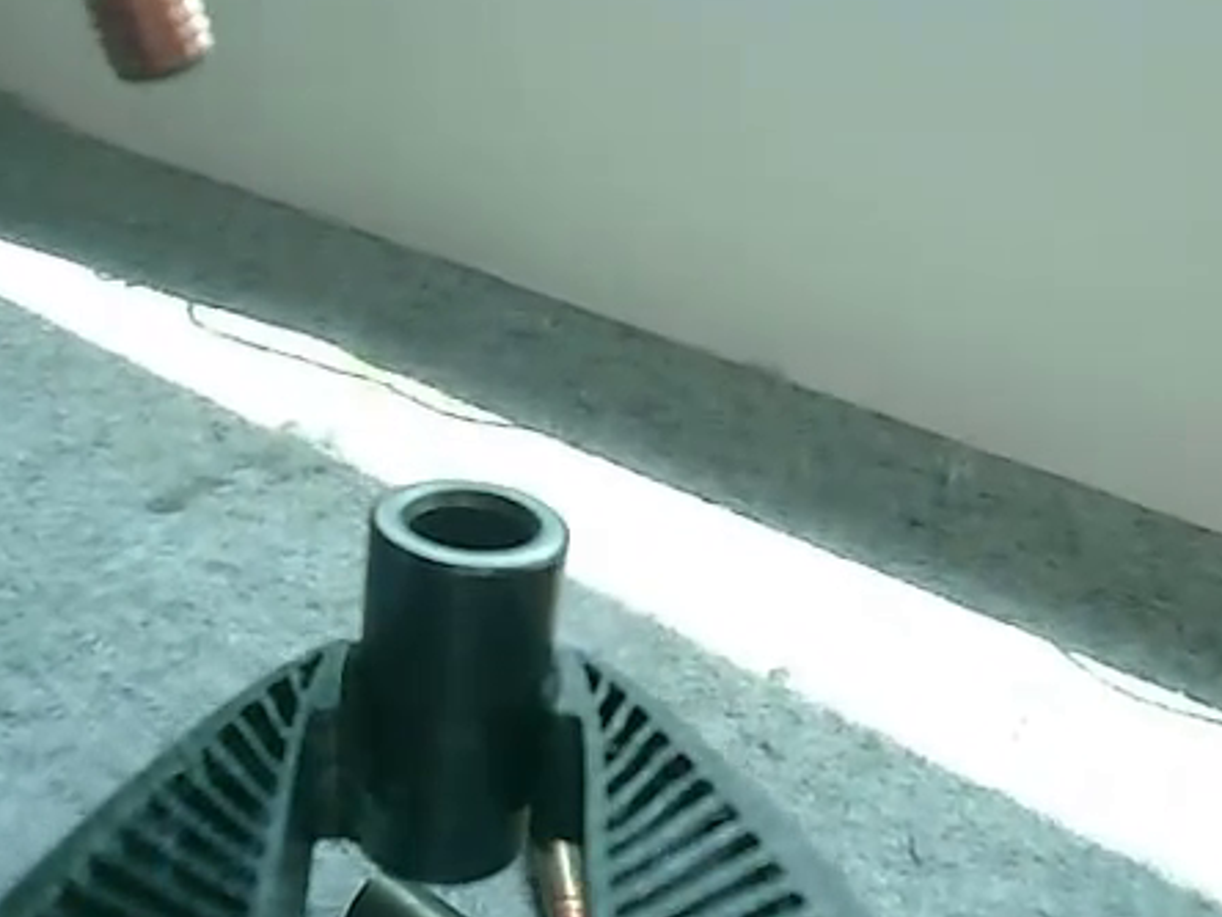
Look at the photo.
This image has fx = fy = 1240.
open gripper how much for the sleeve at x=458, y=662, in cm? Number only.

1.8

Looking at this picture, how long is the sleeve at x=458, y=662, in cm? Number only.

3.9

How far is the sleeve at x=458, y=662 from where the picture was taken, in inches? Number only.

4.5

